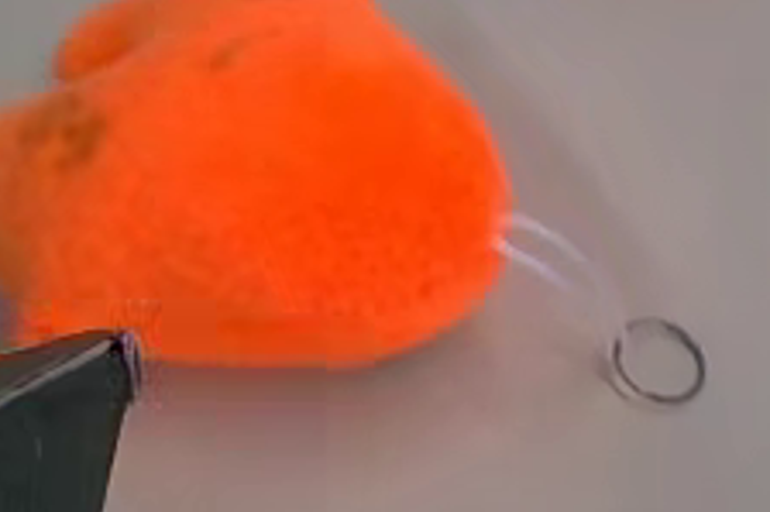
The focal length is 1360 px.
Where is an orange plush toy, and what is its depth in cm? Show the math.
Pixel: (252, 176)
Edge pixels: (10, 332), (436, 66)
Apparent size = sqrt((436 - 10)^2 + (332 - 66)^2) = 502 px
True size ≈ 8.3 cm
Distance = focal length * true size / apparent size = 1360 * 8.3 / 502 = 22.5 cm
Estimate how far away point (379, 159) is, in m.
0.214
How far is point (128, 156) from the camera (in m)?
0.211
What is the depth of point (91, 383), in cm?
9.3
